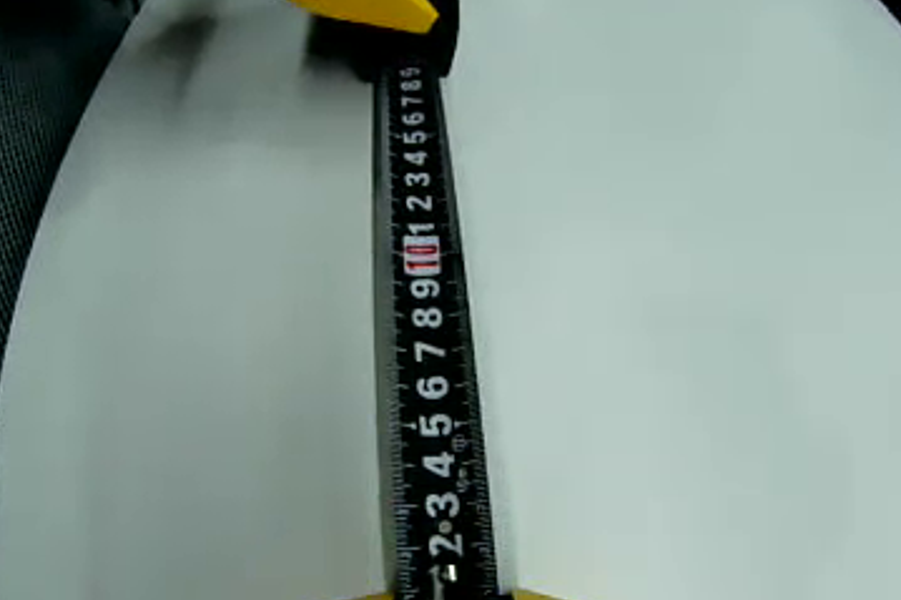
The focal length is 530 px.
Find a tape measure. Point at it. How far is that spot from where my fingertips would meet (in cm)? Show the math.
Where the fingertips would meet: pixel (467, 573), depth: about 12.5 cm
Tape measure: pixel (432, 455), depth: about 11.8 cm
Ahead = object depth - fingertip depth = 11.8 - 12.5 = -0.7 cm
Right of the fingertips: about -0.8 cm
Down from the fingertips: about -3.4 cm
Straight-line distance = sqrt(ahead^2 + right^2 + down^2) = sqrt((-0.7)^2 + (-0.8)^2 + (-3.4)^2) = 3.6 cm
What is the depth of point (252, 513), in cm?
13.4
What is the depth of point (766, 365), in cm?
15.0
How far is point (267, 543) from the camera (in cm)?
13.0
